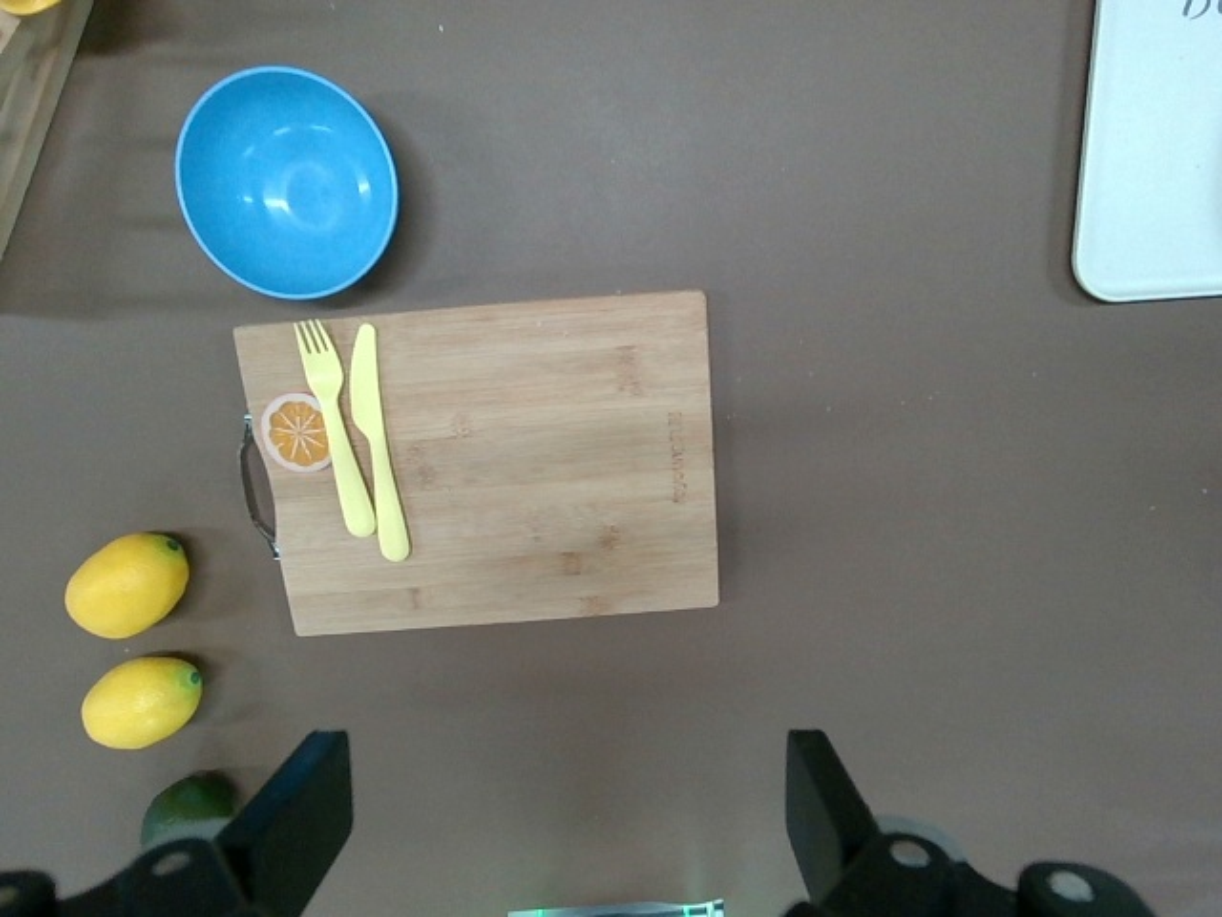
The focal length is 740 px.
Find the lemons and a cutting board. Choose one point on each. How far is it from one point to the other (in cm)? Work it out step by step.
Lemons: pixel (126, 581), depth ≈ 51.1 cm
Cutting board: pixel (516, 459), depth ≈ 53.7 cm
Gap across the image ≈ 28.2 cm
Depth gap = 53.7 - 51.1 = 2.6 cm
Total distance = √(gap across the image² + depth gap²) = √(28.2² + 2.6²) = 28.3 cm
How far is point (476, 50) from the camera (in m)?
0.480
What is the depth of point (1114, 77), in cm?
48.9
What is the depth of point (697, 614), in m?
0.583
